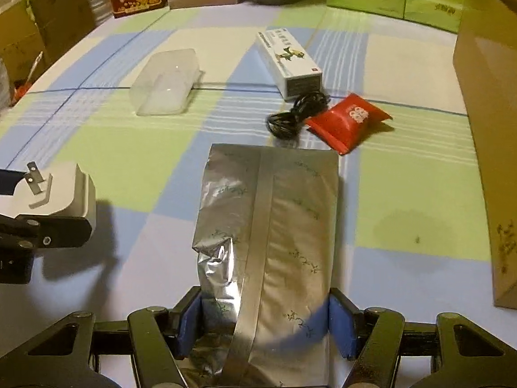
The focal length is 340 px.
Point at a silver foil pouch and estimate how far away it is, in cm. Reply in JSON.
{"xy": [264, 238], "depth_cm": 13.4}
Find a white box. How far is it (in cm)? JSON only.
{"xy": [296, 74], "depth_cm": 28.7}
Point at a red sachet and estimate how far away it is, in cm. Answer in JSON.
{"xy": [346, 122], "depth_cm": 25.6}
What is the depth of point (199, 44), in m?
0.40
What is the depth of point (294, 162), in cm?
15.4
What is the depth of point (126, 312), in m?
0.18
